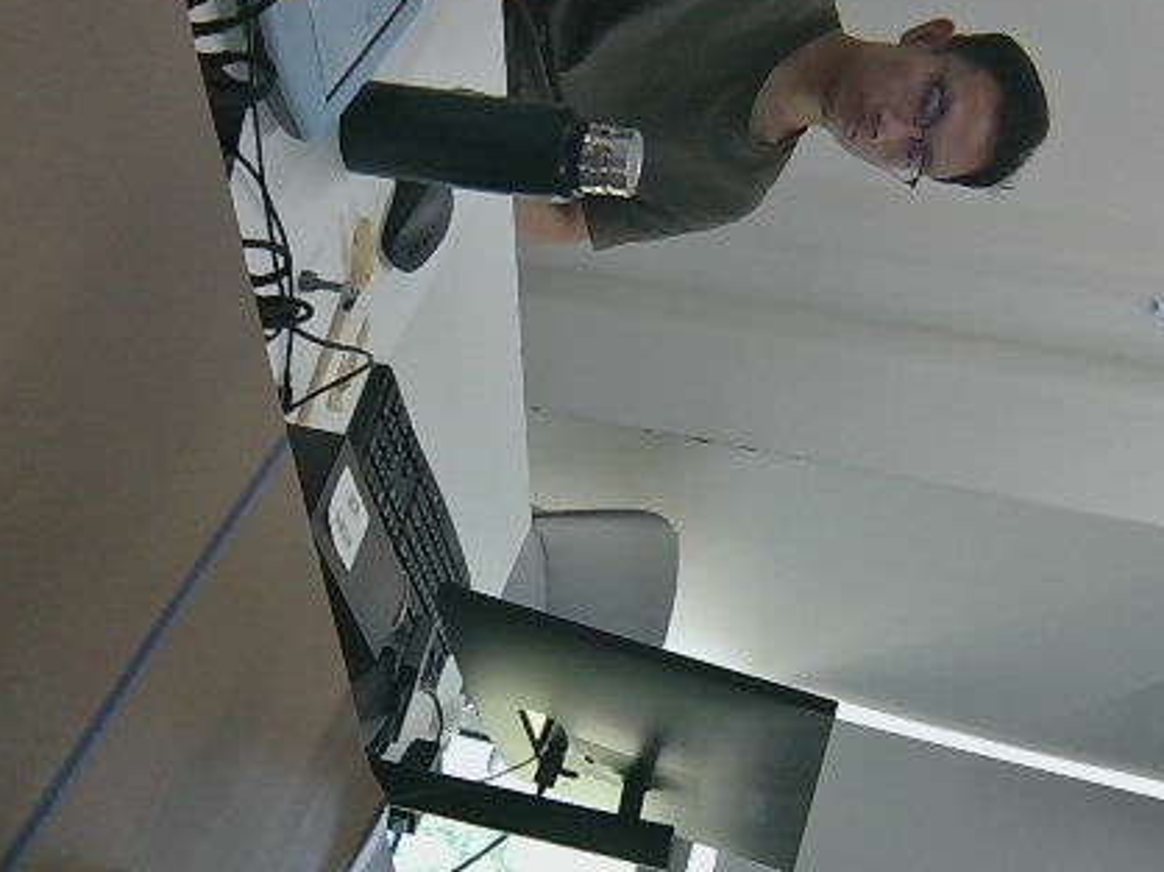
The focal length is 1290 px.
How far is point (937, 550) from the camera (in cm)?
238.1
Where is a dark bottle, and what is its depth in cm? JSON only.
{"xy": [466, 140], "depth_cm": 96.8}
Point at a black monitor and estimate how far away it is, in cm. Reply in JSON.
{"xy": [689, 742], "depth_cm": 108.5}
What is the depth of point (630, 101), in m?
1.68
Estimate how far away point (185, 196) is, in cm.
61.4
